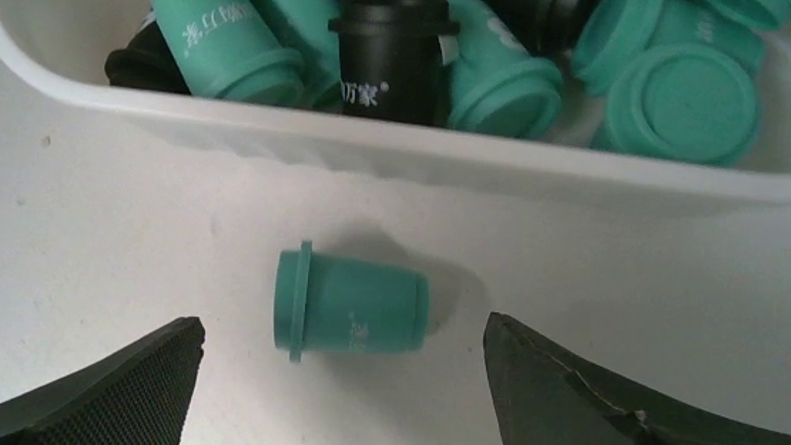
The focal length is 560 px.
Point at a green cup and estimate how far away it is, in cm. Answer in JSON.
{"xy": [230, 57], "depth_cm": 14.8}
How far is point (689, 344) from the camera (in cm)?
16.9
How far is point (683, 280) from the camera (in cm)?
17.1
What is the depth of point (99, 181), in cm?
20.2
